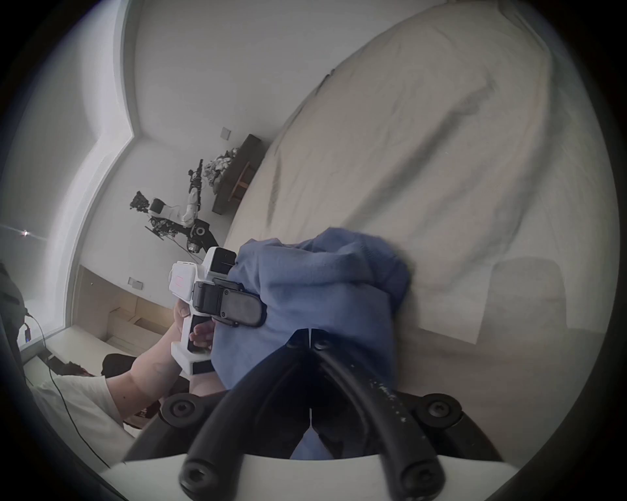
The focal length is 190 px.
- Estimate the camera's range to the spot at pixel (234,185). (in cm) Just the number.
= 147.8
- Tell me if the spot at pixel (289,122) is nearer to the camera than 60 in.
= Yes.
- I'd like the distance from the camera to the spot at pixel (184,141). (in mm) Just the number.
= 1684
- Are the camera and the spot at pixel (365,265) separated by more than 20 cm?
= No.
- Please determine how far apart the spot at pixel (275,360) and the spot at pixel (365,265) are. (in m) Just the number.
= 0.075
